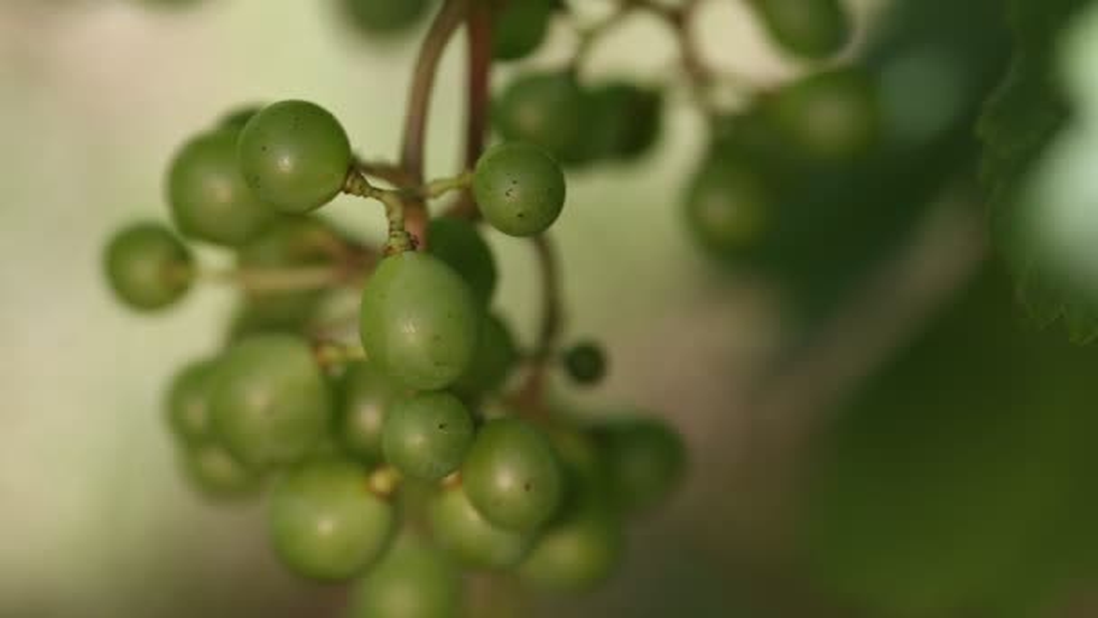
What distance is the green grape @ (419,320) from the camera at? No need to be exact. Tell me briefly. Somewhere near 0.23 meters.
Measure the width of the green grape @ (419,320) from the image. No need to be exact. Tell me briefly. Looks like 0.01 meters.
